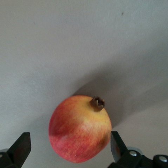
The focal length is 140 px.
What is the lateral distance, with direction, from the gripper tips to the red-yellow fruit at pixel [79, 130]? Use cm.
1.1 centimeters to the right
